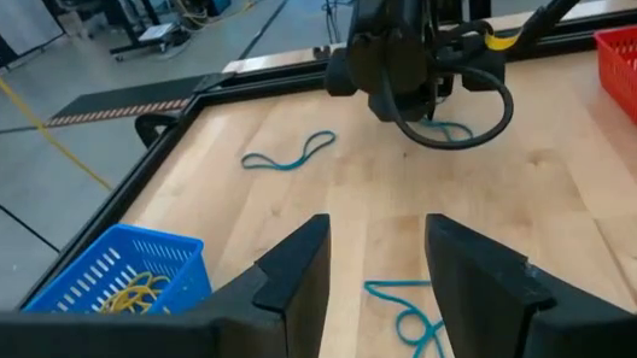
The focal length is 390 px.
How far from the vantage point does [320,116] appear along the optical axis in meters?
0.54

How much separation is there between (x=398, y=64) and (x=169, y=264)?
0.847 ft

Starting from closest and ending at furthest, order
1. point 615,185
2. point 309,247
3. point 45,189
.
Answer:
point 309,247 → point 615,185 → point 45,189

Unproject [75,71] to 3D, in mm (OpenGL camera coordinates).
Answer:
(-2588, 1149, -4286)

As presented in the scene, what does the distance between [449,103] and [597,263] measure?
0.27 metres

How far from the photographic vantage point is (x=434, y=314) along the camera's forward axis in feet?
0.92

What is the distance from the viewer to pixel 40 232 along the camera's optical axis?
6.724ft

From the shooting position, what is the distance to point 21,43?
5.15 meters

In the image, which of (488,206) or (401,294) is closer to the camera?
(401,294)

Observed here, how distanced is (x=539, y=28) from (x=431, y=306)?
0.41m

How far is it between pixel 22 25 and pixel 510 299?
21.767ft

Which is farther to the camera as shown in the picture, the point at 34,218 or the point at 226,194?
the point at 34,218

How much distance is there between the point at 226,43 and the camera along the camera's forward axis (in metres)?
3.73

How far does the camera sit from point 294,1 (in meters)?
4.19

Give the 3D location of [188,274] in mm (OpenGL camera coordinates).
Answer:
(-99, -73, -308)

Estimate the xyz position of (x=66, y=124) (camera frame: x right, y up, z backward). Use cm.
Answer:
(-195.9, 42.6, -315.0)

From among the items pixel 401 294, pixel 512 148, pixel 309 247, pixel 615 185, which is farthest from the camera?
pixel 512 148

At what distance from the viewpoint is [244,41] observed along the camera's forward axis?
3.65 m

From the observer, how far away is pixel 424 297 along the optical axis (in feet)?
0.96

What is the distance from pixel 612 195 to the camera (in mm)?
313

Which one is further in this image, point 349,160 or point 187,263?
point 349,160

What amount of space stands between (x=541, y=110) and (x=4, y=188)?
10.049 feet

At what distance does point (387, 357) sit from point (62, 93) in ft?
14.47
